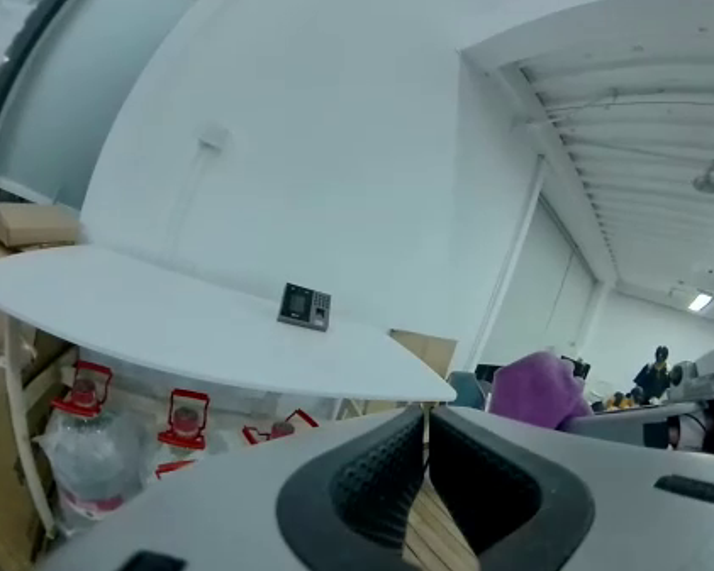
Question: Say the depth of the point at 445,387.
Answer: Roughly 2.2 feet

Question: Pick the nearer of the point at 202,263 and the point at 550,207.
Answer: The point at 202,263

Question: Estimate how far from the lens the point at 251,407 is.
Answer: Roughly 2.5 feet

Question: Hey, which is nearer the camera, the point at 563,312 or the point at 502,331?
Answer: The point at 502,331

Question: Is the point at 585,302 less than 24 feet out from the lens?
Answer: Yes

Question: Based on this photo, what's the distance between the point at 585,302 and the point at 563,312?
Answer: Roughly 4.5 feet

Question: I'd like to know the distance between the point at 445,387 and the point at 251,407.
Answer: Roughly 2.0 feet

